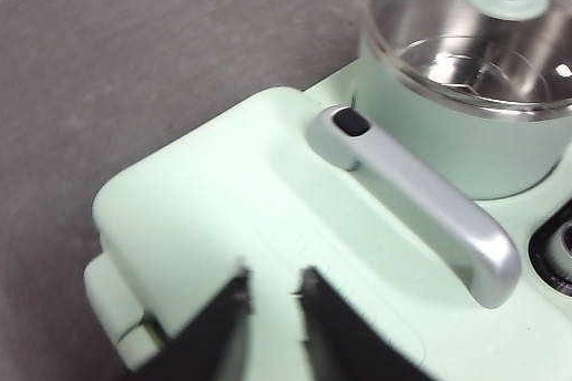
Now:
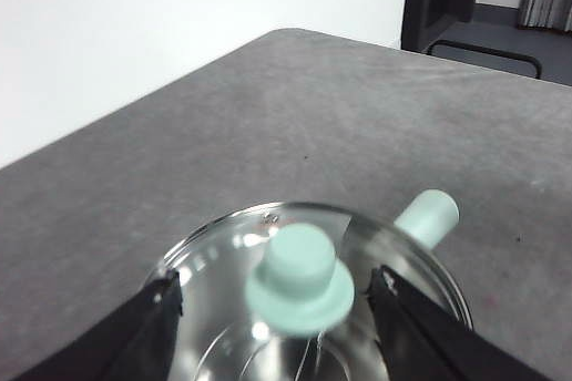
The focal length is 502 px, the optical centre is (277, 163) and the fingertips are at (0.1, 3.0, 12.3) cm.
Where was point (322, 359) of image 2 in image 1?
[482, 80]
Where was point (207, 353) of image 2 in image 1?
[405, 52]
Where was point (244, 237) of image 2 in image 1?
out of view
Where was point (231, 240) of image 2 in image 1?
out of view
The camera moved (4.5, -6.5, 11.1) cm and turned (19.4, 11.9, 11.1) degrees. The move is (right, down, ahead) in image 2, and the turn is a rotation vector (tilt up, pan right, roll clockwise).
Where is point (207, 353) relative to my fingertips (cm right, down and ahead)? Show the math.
In image 1: (405, 52)
Lens distortion: small
Without the rotation = (405, 52) rotated by (-19.4, -11.9, -11.1) degrees = (290, 213)
Parallax in y = 213 - 353 = -140 px
Pixels from centre = 213 - 163 = 50 px
Depth = (focal length * move down - pixels from centre * move ahead) / parallax = (502 * (-6.5) - 50 * 11.1) / (-140) = (-3263 - 555) / (-140) = -3818 / (-140) = 27.3 cm
Right of the camera = (x - centre x) * depth / focal length = (207 - 277) * 27.3 / 502 = -3.8 cm
Down from the camera = (y - centre y) * depth / focal length = (353 - 163) * 27.3 / 502 = 10.3 cm
From the fingertips = (right, down, depth) - fingertips = (-3.8, 10.3, 27.3) - (0.1, 3.0, 12.3) = (-3.9, 7.3, 15.0) cm
Between the fingers? no
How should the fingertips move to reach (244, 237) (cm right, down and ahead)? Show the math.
In image 1: out of view, so can't triangulate
Depth ≈ 29.3 cm
Right of the camera = (x - centre x) * depth / focal length = (244 - 277) * 29.3 / 502 = -1.9 cm
Down from the camera = (y - centre y) * depth / focal length = (237 - 163) * 29.3 / 502 = 4.3 cm
From the fingertips = (right, down, depth) - fingertips = (-1.9, 4.3, 29.3) - (0.1, 3.0, 12.3) = (-2.0, 1.3, 17.0) cm
Between the fingers? no
